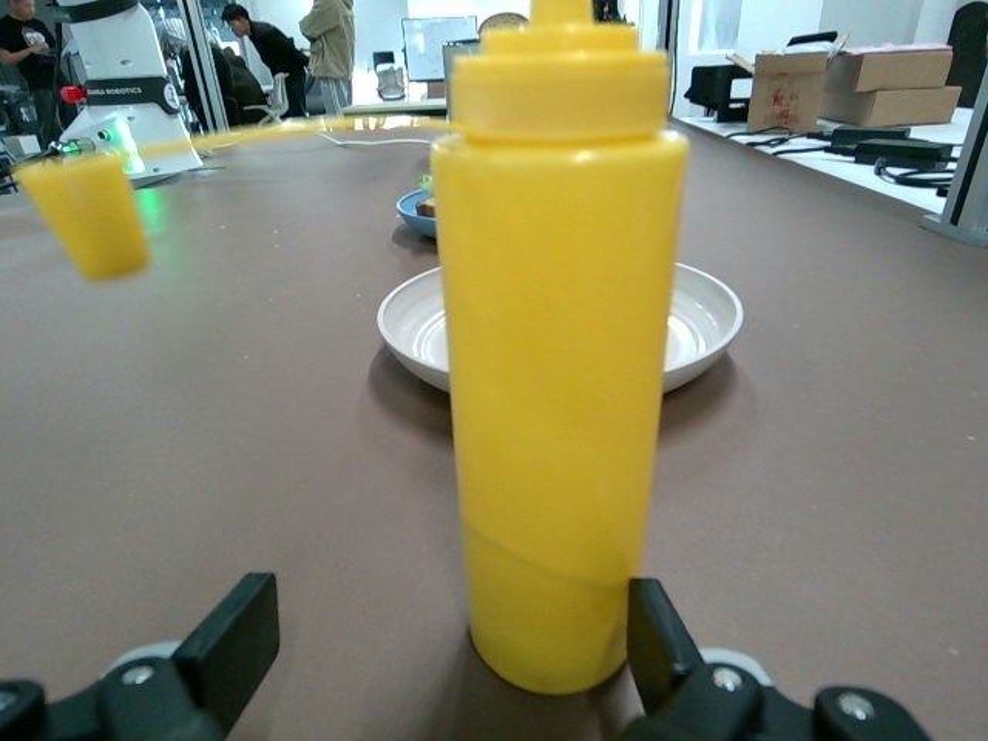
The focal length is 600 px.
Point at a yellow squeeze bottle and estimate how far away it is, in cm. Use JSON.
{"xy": [558, 173], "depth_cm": 9.0}
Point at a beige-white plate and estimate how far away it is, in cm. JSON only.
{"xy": [707, 315], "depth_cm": 33.5}
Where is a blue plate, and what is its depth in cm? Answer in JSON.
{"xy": [423, 224], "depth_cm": 53.9}
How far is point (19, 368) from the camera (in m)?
0.35
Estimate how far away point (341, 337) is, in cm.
37.0
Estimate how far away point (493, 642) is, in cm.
15.3
